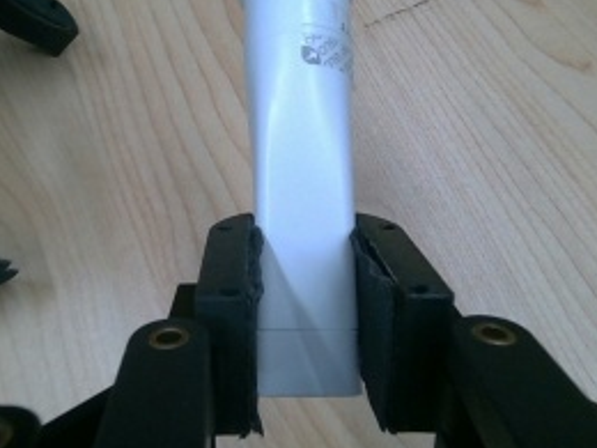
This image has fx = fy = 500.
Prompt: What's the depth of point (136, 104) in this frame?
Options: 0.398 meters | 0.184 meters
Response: 0.184 meters

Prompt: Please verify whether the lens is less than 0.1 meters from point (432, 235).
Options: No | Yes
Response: No

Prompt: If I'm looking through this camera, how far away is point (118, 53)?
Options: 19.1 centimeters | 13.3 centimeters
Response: 19.1 centimeters

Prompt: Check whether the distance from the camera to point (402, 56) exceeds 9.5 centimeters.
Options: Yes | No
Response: Yes

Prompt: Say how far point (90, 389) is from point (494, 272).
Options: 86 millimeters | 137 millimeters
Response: 137 millimeters

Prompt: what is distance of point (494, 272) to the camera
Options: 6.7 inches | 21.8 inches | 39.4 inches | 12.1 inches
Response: 6.7 inches

